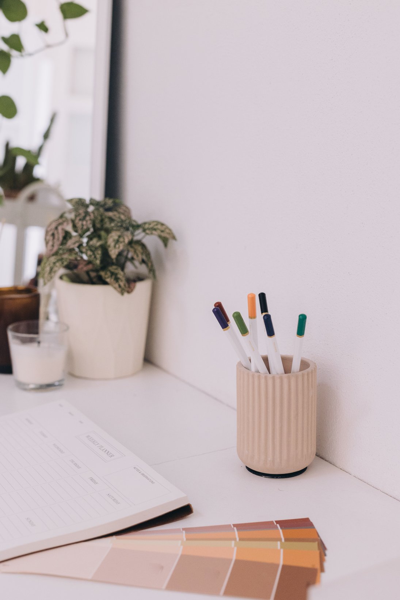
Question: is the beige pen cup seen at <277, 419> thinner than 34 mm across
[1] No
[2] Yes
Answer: 1

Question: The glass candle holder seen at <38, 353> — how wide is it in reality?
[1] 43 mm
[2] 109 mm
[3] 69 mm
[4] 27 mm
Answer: 3

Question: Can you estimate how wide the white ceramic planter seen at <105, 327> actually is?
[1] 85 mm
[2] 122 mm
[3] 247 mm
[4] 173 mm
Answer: 2

